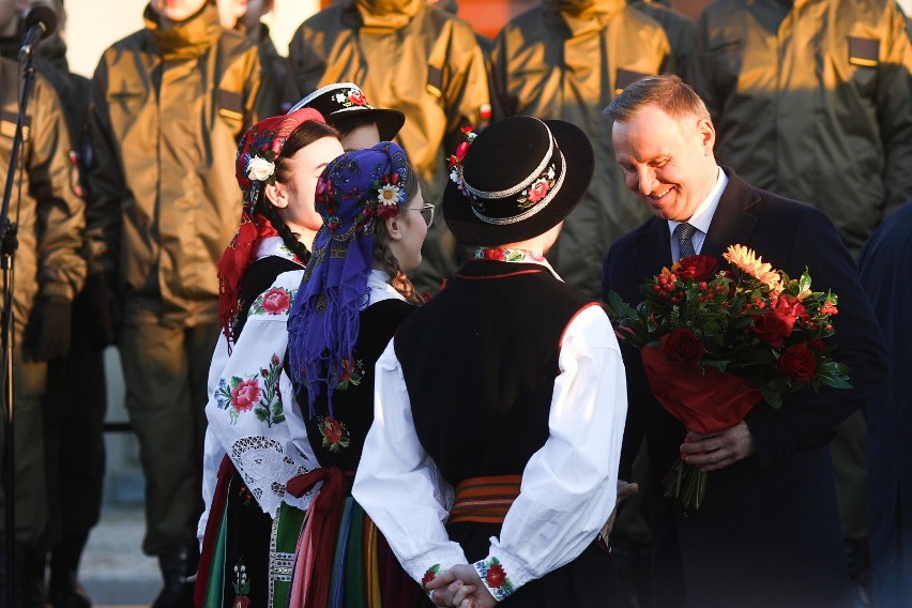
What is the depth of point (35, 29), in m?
10.594
